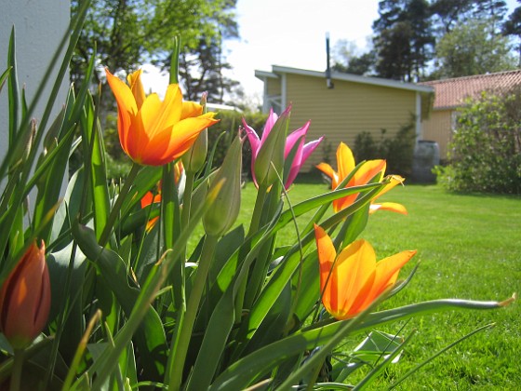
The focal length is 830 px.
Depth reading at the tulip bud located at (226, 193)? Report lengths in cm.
55.1
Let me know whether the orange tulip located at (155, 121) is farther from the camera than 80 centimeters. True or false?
false
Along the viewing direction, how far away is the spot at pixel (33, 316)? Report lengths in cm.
55.0
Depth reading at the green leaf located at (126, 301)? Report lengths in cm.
56.9
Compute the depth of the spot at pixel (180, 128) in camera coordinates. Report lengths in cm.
56.5
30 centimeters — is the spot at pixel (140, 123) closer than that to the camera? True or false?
false
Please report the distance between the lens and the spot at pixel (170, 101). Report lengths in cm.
56.5
